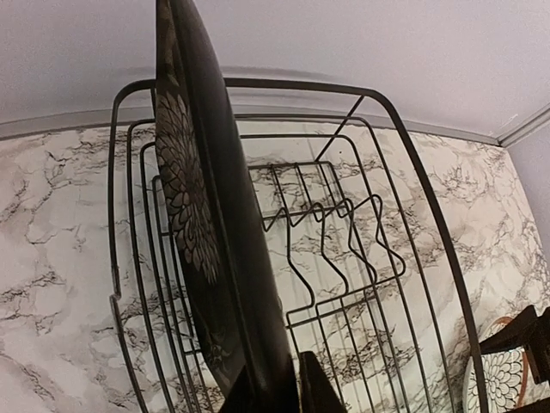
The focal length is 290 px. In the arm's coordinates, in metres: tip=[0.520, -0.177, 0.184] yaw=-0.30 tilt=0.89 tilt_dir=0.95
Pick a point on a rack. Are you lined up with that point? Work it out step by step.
Rack: at (346, 257)
Going straight down, the gripper lands at: (216, 343)
Offset right in the image: about 0.141 m
Offset up in the image: about 0.092 m
Image right, in the arm's axes = (cos(yaw), sin(yaw)) = (cos(-0.30), sin(-0.30)) = (0.955, -0.296)
Image up, in the arm's axes = (-sin(yaw), cos(yaw)) = (0.296, 0.955)
Move = offset right * image right + offset up * image up = 0.141 * (0.955, -0.296) + 0.092 * (0.296, 0.955) = (0.162, 0.046) m
New position = tip + move = (0.520, -0.177) + (0.162, 0.046) = (0.682, -0.131) m
Length of the move = sqrt(0.162^2 + 0.046^2) = 0.168 m
Lined up (within 0.02 m)? 0.168 >= 0.02, so no
